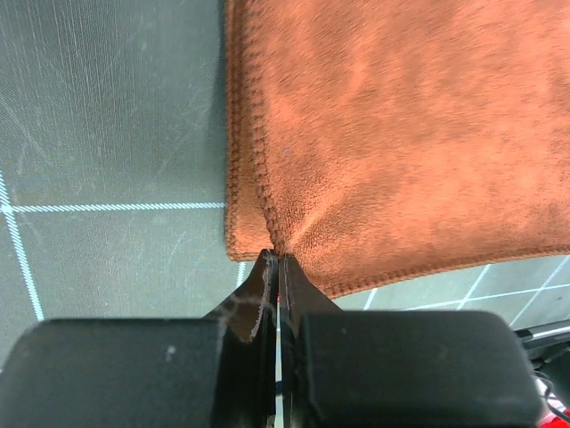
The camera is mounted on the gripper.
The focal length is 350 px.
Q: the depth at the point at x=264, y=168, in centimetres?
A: approximately 16.3 centimetres
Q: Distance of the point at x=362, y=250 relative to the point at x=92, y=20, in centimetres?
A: approximately 17.5 centimetres
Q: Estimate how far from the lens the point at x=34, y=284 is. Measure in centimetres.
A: approximately 16.7 centimetres
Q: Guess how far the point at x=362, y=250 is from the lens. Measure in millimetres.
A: approximately 218 millimetres
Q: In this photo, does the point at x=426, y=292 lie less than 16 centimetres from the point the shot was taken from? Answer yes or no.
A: no
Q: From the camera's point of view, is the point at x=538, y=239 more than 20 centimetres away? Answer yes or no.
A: yes
